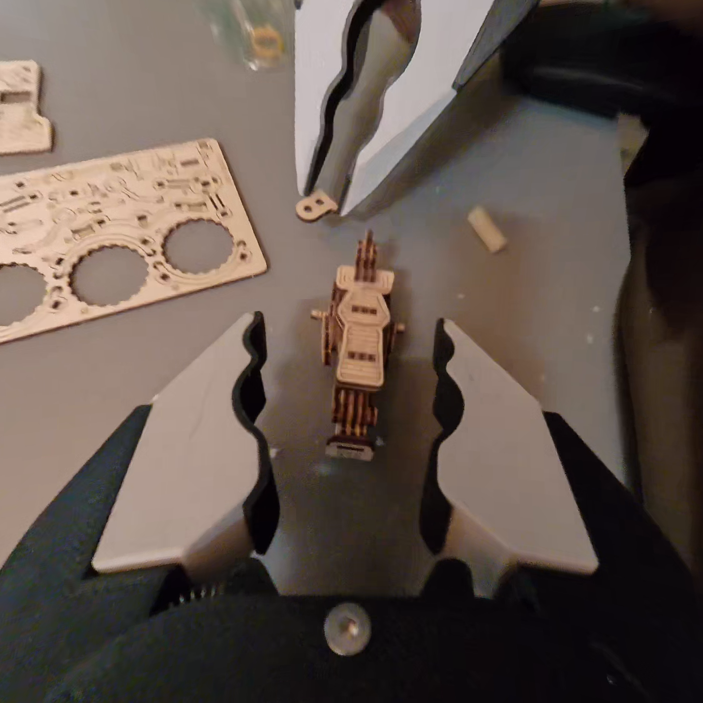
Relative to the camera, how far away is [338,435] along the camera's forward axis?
13.2 centimetres

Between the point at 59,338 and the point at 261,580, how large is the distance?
0.535 feet

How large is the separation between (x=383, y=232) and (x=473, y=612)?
0.191 m

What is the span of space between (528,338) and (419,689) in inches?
7.11

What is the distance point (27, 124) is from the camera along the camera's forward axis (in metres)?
0.210

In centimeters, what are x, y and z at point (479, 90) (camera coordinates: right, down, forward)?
(8.7, -17.7, 27.2)

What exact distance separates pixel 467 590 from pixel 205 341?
152 mm

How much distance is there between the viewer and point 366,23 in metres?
0.176

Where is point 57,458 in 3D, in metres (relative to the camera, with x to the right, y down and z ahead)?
(-0.112, 0.042, 0.152)

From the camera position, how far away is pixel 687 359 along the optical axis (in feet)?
0.548

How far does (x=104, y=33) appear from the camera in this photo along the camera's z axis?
249mm

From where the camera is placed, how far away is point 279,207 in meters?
0.213

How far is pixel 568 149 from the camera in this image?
25.9cm

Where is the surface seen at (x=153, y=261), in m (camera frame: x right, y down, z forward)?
(-0.093, -0.041, 0.188)

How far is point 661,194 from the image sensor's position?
0.270m

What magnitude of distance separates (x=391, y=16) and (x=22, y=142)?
0.195 meters

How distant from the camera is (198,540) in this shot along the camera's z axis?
0.208 feet

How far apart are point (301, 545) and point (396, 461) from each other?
0.164ft
